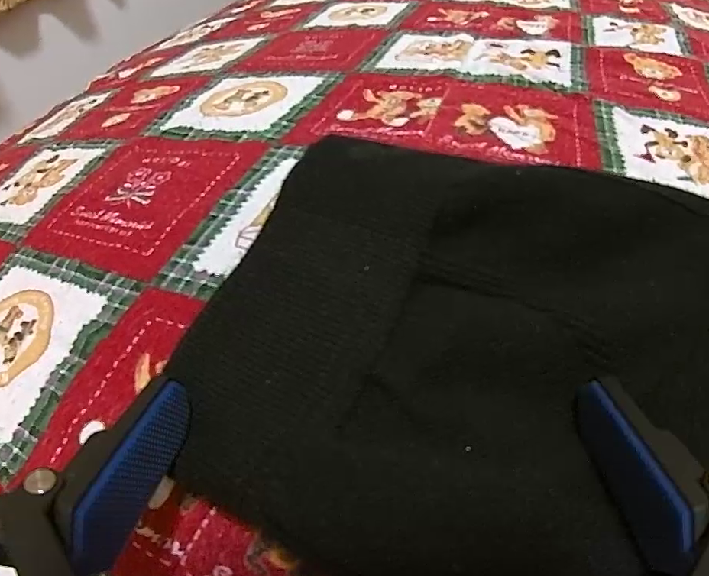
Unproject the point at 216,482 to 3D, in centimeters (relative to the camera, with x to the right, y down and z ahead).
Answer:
(-3.4, 4.8, 10.5)

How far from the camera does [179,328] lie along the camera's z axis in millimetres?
154

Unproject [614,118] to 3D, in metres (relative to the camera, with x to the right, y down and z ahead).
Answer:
(0.141, -0.090, 0.213)

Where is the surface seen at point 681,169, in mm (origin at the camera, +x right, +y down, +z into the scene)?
(154, -53, 177)

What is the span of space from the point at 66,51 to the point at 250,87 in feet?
3.83

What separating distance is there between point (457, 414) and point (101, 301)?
0.14 meters

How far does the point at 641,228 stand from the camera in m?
0.12

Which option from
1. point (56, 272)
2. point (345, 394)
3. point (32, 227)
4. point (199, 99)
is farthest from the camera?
point (199, 99)

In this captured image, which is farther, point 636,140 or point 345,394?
point 636,140

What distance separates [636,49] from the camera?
10.82 inches

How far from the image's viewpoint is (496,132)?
215 mm

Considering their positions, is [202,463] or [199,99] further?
[199,99]

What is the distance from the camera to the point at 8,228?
21.3 centimetres

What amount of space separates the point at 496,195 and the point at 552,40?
10.02 inches

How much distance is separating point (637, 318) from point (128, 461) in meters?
0.13

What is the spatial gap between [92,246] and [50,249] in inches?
1.15

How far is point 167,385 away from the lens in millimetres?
107

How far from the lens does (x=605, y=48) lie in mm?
281

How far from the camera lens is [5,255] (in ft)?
0.65

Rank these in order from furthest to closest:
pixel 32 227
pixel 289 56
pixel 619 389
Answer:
1. pixel 289 56
2. pixel 32 227
3. pixel 619 389

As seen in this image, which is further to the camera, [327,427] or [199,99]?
[199,99]

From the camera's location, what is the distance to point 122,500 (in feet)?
0.25

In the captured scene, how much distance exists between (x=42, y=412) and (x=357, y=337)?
0.12 metres
